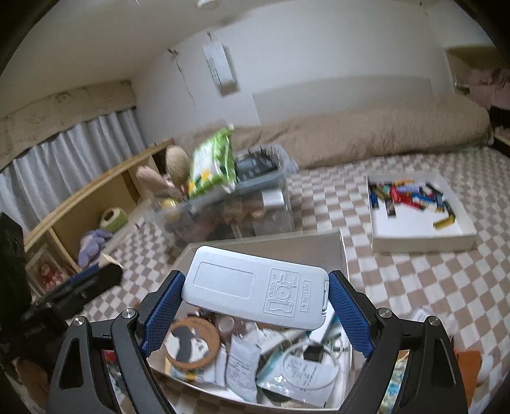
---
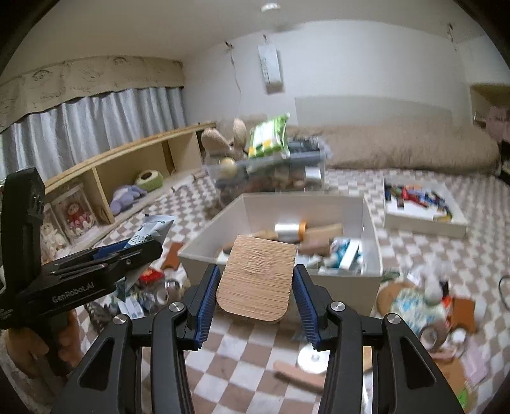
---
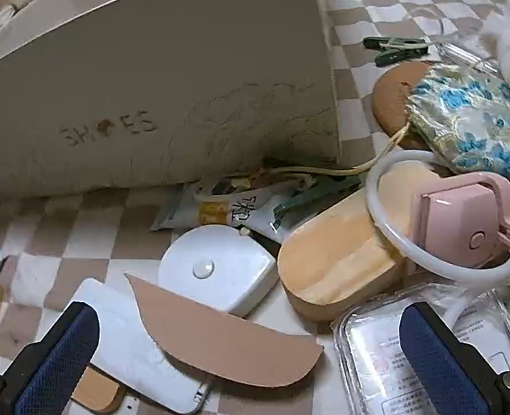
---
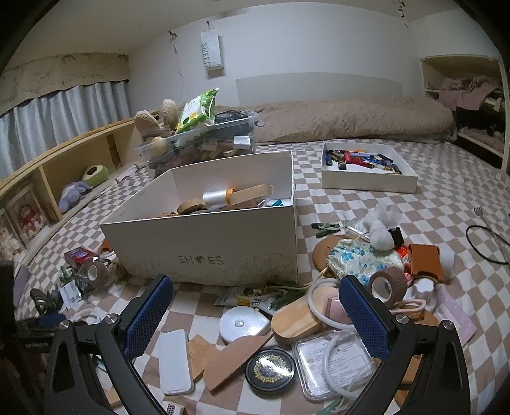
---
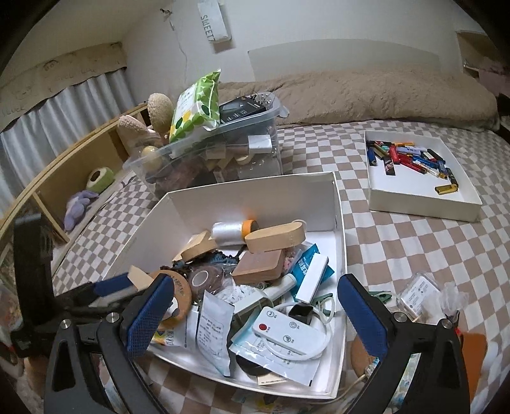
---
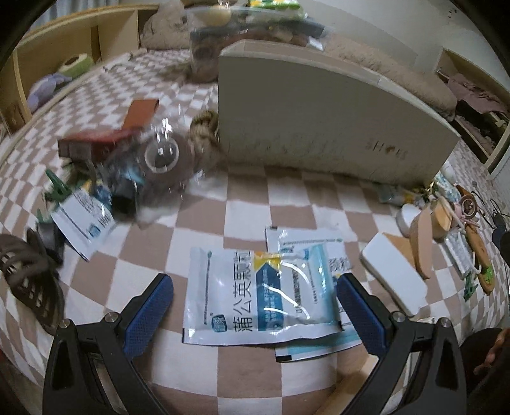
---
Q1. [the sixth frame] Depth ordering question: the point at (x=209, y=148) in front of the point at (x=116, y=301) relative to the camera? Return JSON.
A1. {"answer": false}

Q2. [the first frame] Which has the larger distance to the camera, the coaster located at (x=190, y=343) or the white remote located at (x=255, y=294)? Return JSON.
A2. {"answer": "coaster"}

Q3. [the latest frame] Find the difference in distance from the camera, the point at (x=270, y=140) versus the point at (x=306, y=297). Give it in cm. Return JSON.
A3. {"answer_cm": 6.7}

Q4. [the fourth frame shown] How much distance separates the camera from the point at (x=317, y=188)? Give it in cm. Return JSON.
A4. {"answer_cm": 48.4}

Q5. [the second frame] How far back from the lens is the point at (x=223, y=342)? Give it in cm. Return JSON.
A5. {"answer_cm": 26.0}

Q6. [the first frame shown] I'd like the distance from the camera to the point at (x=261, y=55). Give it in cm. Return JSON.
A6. {"answer_cm": 82.5}

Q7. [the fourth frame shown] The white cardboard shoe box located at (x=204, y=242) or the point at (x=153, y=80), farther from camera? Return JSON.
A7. {"answer": "point at (x=153, y=80)"}

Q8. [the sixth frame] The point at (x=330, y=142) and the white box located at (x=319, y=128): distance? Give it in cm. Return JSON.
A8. {"answer_cm": 2.0}

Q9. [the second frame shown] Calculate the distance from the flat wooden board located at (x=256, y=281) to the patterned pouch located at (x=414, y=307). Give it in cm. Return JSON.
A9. {"answer_cm": 27.3}

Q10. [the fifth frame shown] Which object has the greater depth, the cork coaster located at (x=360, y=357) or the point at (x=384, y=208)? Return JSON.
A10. {"answer": "point at (x=384, y=208)"}

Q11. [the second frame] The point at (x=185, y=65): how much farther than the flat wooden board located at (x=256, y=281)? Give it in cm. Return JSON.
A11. {"answer_cm": 104.4}

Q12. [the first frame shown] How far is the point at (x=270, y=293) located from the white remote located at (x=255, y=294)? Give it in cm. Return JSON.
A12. {"answer_cm": 0.8}

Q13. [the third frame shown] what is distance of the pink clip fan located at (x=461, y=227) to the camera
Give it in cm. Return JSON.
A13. {"answer_cm": 11.9}

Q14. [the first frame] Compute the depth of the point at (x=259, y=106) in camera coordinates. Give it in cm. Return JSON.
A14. {"answer_cm": 101.6}

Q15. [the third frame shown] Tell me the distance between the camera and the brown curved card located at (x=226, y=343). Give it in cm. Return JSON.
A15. {"answer_cm": 13.2}

